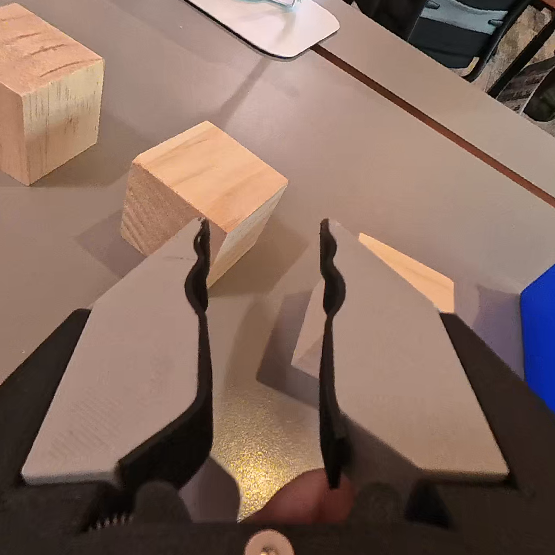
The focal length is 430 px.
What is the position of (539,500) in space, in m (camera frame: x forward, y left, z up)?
(0.062, -0.036, -0.031)

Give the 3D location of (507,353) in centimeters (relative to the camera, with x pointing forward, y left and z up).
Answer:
(26.8, -14.1, -4.5)

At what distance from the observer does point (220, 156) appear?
191mm

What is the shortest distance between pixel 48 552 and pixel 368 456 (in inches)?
1.82

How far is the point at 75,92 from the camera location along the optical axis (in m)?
0.192

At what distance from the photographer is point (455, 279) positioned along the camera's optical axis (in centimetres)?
29.0

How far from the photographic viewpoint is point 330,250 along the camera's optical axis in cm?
12.1

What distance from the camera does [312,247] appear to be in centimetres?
25.4

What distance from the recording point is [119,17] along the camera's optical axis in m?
0.316

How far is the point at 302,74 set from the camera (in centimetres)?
37.4

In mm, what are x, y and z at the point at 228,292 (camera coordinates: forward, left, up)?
(212, 24, -7)

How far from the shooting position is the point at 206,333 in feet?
0.291

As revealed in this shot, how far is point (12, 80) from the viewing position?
16.7 cm
